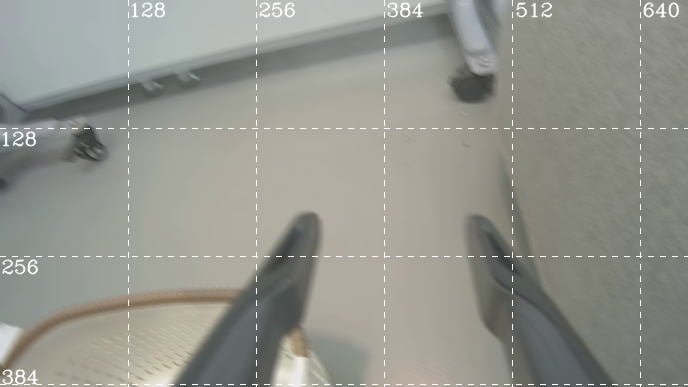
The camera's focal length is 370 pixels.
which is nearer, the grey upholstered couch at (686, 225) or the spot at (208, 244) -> The grey upholstered couch at (686, 225)
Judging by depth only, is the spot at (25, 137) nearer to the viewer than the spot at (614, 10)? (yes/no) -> No
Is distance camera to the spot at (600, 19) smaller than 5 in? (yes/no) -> No
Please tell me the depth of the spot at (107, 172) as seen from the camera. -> 28.7 in
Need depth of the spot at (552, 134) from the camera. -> 9.0 in
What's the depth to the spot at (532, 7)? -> 10.0 in
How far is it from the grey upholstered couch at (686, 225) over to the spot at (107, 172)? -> 32.9 in
